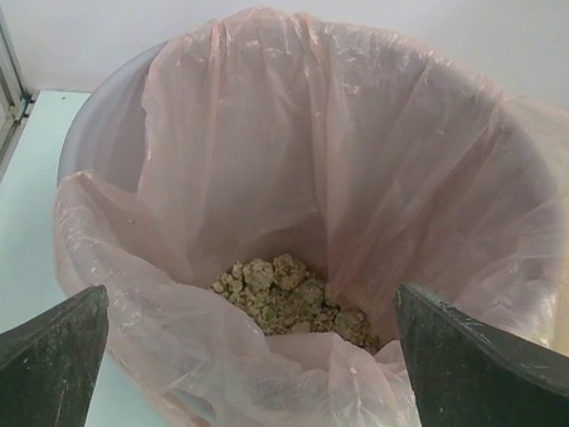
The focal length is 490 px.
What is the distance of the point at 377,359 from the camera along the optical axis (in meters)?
0.185

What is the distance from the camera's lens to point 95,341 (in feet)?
0.438

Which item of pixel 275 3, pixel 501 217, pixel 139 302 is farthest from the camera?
pixel 275 3

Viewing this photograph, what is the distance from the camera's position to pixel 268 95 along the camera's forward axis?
334 millimetres

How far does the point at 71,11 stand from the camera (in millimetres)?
585

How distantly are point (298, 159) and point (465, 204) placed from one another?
123 millimetres

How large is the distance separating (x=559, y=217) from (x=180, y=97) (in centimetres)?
21.6

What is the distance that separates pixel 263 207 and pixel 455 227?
156mm

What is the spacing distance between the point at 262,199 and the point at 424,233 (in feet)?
0.429

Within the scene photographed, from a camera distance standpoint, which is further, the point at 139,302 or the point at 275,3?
the point at 275,3

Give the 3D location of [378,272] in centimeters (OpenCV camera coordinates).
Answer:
(7.7, 4.9, 40.7)

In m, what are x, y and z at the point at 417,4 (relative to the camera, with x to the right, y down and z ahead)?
(0.156, -0.247, 0.597)

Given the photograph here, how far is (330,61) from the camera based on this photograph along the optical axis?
30.5cm

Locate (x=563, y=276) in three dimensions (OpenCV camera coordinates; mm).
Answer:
(113, 26, 204)

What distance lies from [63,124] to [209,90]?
0.356 metres

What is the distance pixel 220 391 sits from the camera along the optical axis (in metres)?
0.159

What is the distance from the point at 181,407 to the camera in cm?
17.7

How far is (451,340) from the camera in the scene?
0.109 meters

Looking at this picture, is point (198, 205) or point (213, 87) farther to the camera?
point (198, 205)

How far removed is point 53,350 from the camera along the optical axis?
0.347 ft

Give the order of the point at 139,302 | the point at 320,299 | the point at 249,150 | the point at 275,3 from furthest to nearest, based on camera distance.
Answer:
1. the point at 275,3
2. the point at 320,299
3. the point at 249,150
4. the point at 139,302

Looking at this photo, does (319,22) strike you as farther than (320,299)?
No

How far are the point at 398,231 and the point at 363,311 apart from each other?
7.3cm
